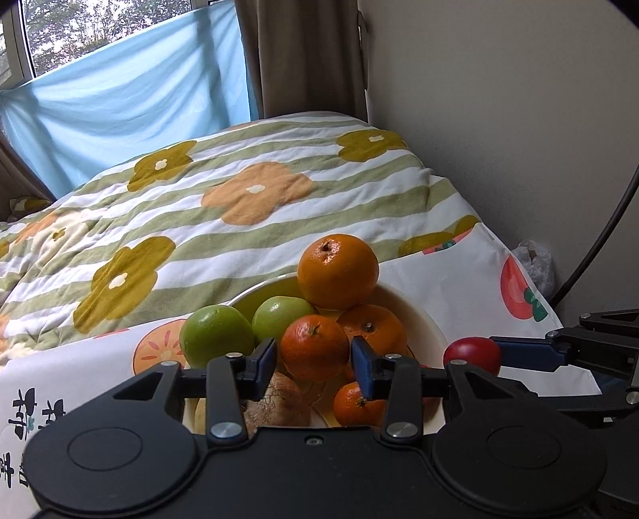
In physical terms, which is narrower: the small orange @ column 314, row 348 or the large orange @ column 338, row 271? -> small orange
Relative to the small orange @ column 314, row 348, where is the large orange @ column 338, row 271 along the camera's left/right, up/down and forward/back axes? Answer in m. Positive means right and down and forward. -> 0.017, -0.037, 0.069
